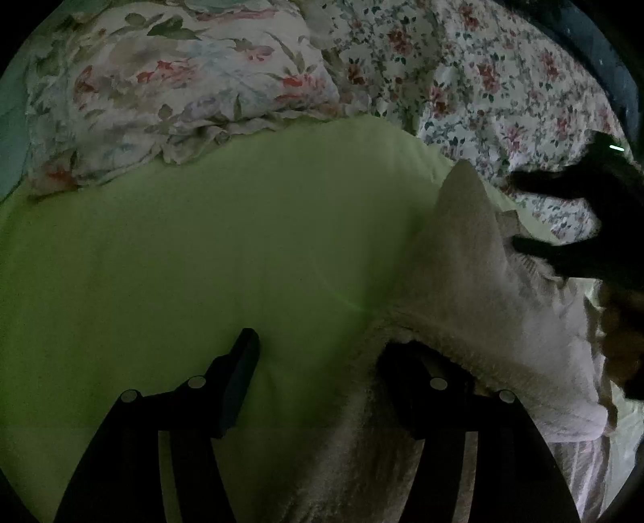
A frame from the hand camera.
(1) How far is the point at (425,99) from me, looking through this camera?
Solution: 10.7 inches
(2) dist the point at (201,157) to the point at (219,243)?
Solution: 4.3 inches
(3) Compute the depth difference, the point at (390,165) minus the point at (201,157).
Solution: 1.8 inches
(4) Depth check: is the point at (383,236) in front of the point at (366,371) from the camera's point of view? (Y/N)
Solution: N
(5) Compare the depth of the point at (145,270) and the point at (219,243). Which is farther?
Solution: The point at (219,243)
(6) Distance from the point at (383,236) to the point at (390,165)?
Solution: 4.2 inches
(7) distance the point at (145,270) and the point at (366,371)
Solution: 5.1 inches
